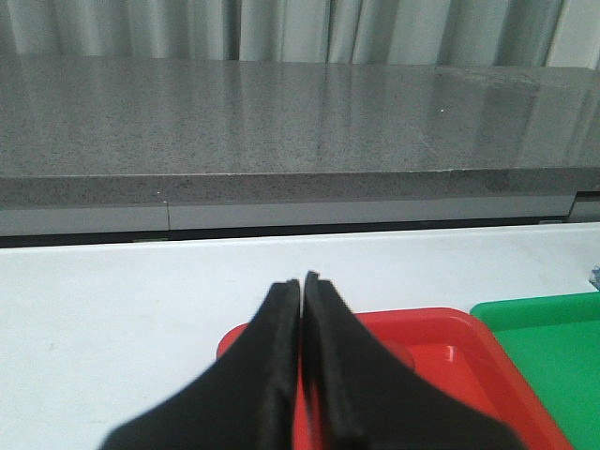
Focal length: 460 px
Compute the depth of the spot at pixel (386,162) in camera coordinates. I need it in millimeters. 636 millimeters
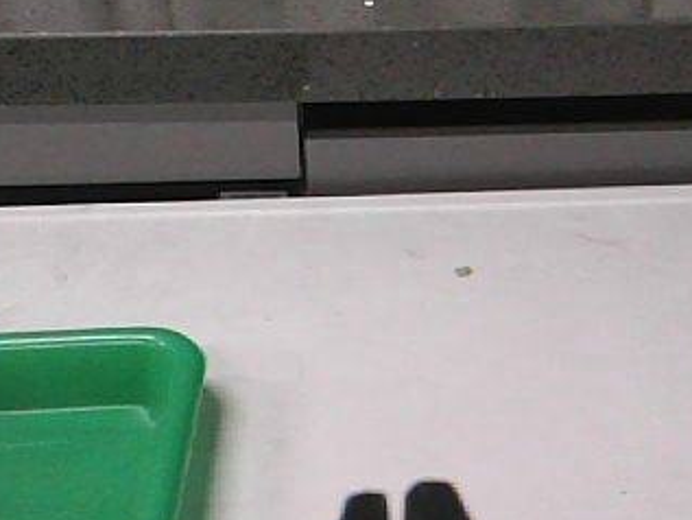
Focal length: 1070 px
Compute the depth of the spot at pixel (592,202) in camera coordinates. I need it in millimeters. 584 millimeters
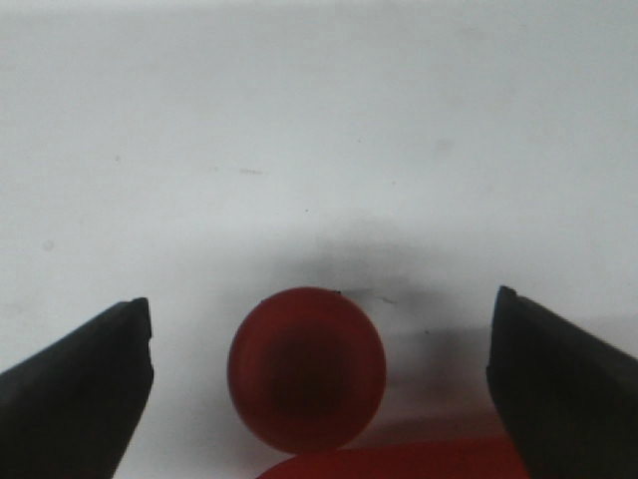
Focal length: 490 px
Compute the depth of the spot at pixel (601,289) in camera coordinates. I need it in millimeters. 198 millimeters
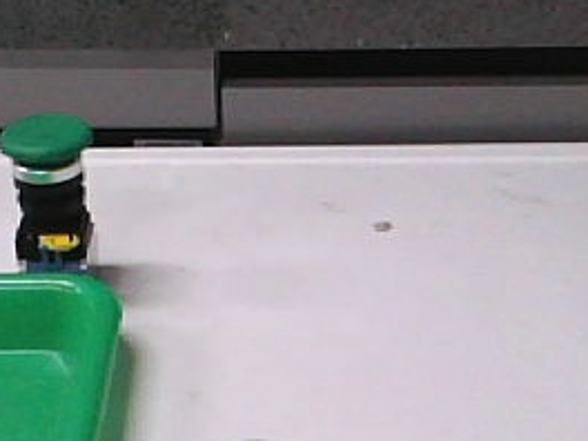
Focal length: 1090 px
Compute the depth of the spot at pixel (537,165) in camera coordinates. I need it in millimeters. 588 millimeters
